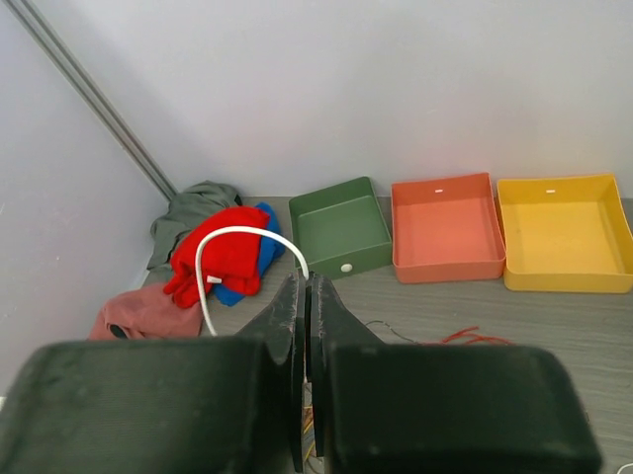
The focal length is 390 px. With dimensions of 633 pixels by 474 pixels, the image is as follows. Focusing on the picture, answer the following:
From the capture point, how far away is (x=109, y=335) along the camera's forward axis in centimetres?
74.0

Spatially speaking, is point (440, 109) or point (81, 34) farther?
point (81, 34)

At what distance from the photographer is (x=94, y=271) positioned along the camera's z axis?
0.840 metres

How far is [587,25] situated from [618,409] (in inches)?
19.76

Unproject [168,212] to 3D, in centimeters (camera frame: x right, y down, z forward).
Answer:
(-36.9, -5.9, 95.5)

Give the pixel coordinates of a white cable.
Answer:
(245,230)

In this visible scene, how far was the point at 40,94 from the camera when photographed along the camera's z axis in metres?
0.716

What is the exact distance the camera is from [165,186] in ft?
3.289

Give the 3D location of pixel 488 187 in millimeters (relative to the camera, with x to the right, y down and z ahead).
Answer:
(326, -95, 739)

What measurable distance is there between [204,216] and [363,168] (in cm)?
37.4

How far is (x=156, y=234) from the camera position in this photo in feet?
3.089

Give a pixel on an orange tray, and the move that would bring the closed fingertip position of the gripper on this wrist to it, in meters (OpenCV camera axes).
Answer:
(445, 229), offset (0.249, -0.031, 0.599)

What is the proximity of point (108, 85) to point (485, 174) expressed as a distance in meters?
0.773

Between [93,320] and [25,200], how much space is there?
290mm

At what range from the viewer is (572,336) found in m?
0.573

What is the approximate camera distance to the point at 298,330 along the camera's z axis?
8.9 centimetres

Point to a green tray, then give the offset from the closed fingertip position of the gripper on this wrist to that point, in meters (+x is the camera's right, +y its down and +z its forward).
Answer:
[341, 229], offset (0.053, -0.033, 0.668)

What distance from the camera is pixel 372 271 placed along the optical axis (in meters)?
0.738

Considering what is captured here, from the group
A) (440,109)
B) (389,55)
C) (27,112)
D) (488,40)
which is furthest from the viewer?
(27,112)
